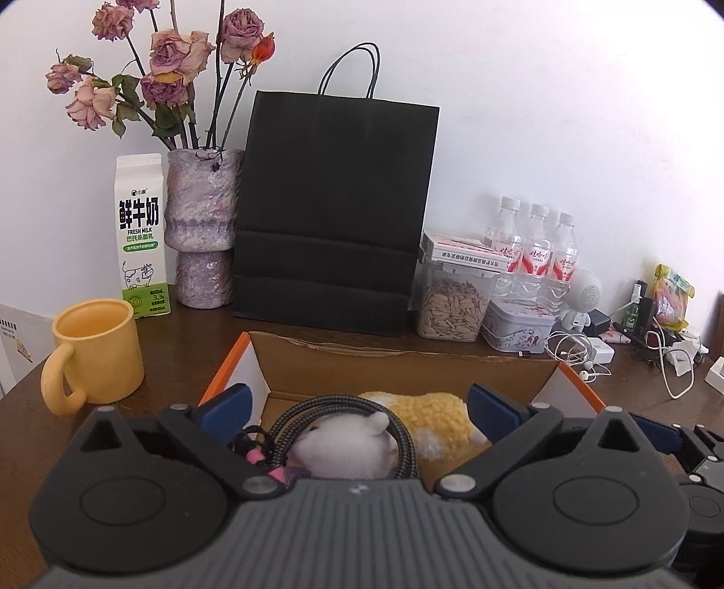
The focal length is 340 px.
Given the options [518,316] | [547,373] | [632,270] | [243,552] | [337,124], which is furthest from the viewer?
[632,270]

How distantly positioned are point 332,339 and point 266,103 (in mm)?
338

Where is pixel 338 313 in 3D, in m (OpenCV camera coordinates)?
(-0.031, 0.015, 0.481)

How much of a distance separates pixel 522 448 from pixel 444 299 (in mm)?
410

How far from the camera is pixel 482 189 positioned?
20.85 inches

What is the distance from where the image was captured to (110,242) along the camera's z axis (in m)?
0.542

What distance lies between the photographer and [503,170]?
517mm

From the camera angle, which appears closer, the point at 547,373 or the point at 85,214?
the point at 547,373

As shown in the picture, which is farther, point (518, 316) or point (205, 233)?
point (518, 316)

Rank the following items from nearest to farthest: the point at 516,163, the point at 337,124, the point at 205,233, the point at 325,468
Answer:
the point at 325,468
the point at 337,124
the point at 205,233
the point at 516,163

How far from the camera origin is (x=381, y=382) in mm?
317

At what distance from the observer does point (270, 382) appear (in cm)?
31.6

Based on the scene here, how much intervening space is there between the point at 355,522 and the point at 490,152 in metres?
0.586

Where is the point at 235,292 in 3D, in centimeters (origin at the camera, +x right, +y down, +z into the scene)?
(-18.2, -1.4, 47.1)

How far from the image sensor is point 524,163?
51.0 cm

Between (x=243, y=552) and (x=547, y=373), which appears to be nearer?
(x=243, y=552)

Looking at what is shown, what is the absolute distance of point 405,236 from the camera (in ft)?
1.449

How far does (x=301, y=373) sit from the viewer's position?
0.311 m

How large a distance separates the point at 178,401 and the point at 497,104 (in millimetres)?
631

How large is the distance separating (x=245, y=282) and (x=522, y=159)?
0.505 m

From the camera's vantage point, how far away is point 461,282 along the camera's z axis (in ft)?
1.545

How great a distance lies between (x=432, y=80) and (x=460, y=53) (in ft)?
0.263

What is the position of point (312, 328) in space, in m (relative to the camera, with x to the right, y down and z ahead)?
(-0.069, 0.037, 0.484)
